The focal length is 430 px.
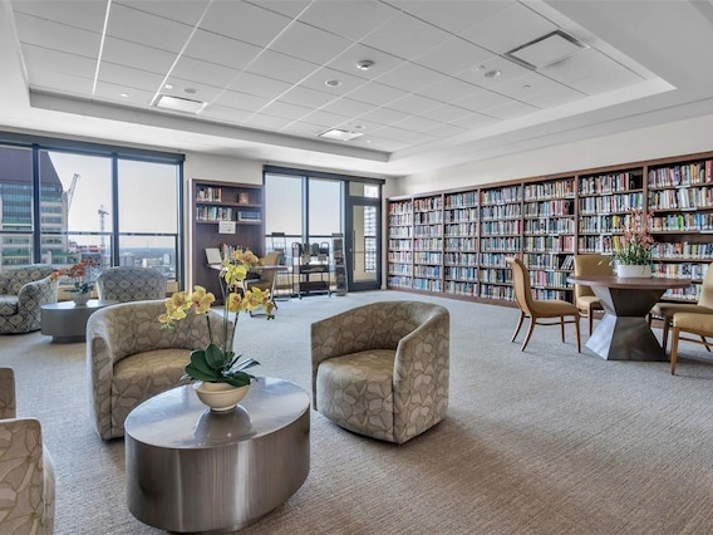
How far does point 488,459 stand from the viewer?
2286 mm

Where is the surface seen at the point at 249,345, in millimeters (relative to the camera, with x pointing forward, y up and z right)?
(4919, -893, -1215)

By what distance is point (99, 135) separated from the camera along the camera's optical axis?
6958 millimetres

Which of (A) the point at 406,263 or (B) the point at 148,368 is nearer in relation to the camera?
(B) the point at 148,368

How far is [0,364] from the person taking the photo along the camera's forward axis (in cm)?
417

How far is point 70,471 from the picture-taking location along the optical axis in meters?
2.24

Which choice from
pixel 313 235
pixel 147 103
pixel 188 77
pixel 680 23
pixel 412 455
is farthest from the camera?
pixel 313 235

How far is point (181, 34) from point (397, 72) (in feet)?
7.32

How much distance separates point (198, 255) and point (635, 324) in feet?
23.1

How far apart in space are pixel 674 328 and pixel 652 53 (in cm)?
252

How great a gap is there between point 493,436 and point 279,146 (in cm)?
628

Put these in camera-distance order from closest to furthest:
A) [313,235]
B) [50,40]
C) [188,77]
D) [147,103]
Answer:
[50,40], [188,77], [147,103], [313,235]

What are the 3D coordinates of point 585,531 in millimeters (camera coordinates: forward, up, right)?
(1699, -1071, 930)

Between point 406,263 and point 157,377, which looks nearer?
point 157,377

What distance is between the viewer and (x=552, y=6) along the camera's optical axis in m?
3.15

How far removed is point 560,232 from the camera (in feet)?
22.9

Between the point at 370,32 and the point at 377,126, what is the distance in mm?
2996

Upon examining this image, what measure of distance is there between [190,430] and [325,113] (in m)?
5.40

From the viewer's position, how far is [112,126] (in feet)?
21.0

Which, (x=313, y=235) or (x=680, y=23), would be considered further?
(x=313, y=235)

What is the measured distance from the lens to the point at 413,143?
7980mm

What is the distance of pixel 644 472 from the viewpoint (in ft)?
6.95

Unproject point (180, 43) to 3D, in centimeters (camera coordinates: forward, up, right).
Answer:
(421, 217, -170)
